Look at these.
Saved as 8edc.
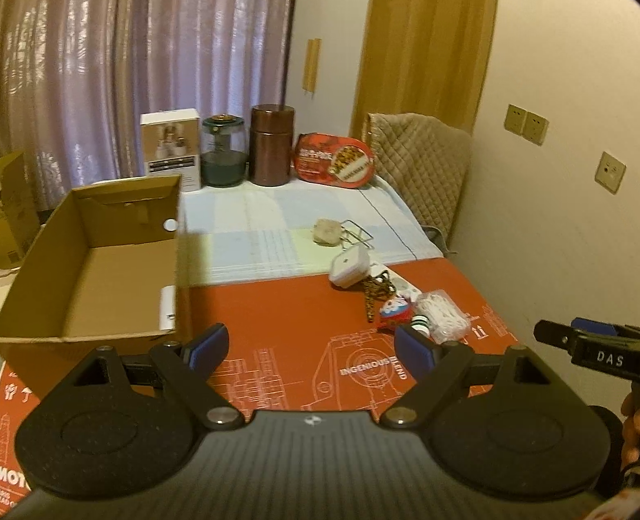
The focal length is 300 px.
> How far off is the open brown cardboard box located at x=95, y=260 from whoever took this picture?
Roughly 43.7 cm.
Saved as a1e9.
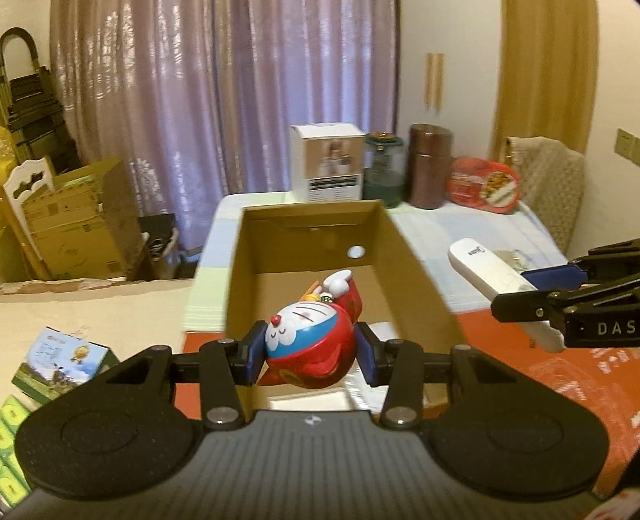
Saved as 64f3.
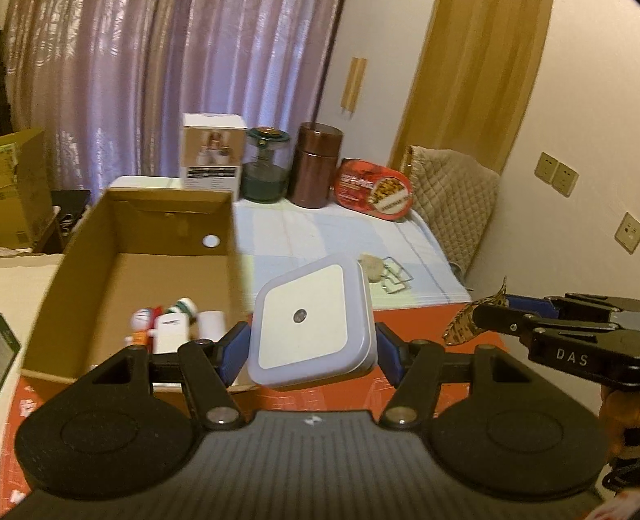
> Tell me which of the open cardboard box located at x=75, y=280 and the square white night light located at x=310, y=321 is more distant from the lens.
The open cardboard box.
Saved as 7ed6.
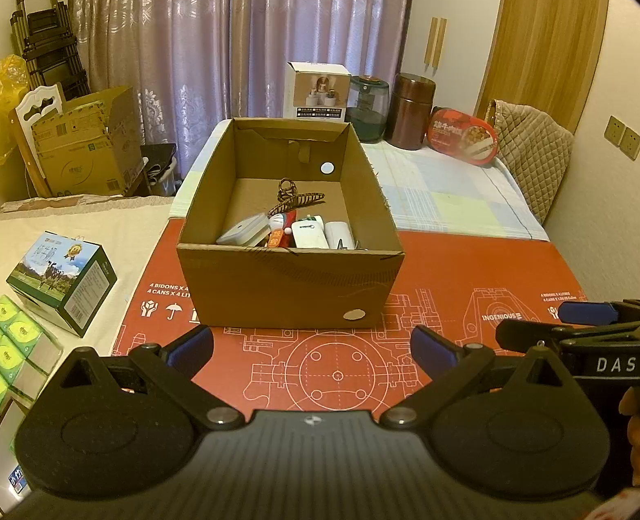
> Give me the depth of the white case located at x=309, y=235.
Roughly 40.4 cm.
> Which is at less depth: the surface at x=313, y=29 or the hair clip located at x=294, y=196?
The hair clip located at x=294, y=196.
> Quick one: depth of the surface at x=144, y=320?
Roughly 33.0 cm.
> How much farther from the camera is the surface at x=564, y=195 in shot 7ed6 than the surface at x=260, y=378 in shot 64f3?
77.4 cm.
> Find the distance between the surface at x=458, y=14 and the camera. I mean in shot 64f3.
Roughly 57.8 cm.
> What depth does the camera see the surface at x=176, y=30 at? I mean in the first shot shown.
Roughly 103.4 cm.
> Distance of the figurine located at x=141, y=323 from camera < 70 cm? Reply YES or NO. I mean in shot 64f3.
YES.
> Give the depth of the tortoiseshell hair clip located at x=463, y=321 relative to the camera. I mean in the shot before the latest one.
Roughly 20.8 cm.
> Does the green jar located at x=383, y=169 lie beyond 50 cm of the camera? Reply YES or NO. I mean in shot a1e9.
YES.
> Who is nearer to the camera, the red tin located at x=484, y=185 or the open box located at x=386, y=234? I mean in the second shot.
The open box.
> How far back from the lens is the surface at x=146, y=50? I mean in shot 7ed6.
Roughly 114.0 cm.
